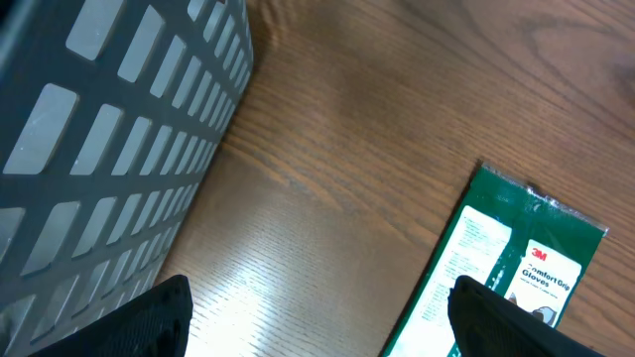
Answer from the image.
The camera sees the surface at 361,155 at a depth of 0.325 m.
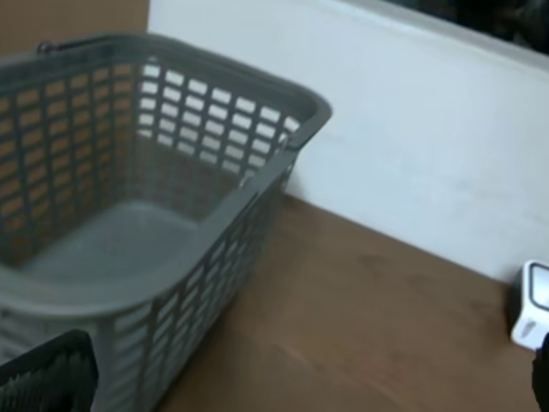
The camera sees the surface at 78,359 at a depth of 0.093 m.
